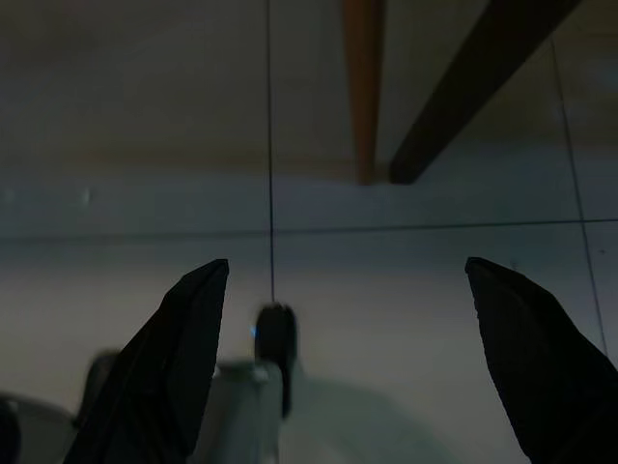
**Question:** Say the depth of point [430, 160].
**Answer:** Roughly 601 millimeters.

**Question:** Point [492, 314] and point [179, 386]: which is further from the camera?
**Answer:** Point [492, 314].

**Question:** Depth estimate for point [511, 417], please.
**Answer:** Roughly 86 millimeters.

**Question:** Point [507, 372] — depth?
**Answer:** Roughly 88 millimeters.

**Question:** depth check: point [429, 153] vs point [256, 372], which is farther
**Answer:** Point [429, 153].

